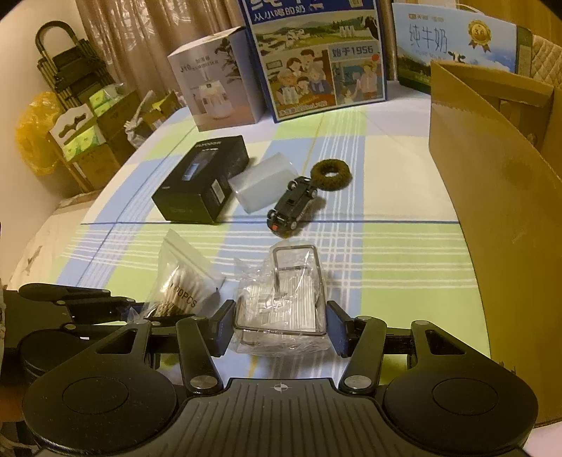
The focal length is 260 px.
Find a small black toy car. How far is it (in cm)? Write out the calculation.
Location: (283, 219)
Edge pixels: (273, 232), (310, 179)
Size in pixels = √((310 - 273)² + (232 - 179)²) = 65 px
True size ≈ 6.8 cm
Depth = focal length · true size / size in pixels = 260 · 6.8 / 65 = 27.2 cm
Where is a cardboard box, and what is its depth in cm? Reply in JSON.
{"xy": [196, 191], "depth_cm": 27.6}
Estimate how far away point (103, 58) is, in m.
1.21
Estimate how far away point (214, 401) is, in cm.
5.0
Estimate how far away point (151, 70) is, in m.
1.27
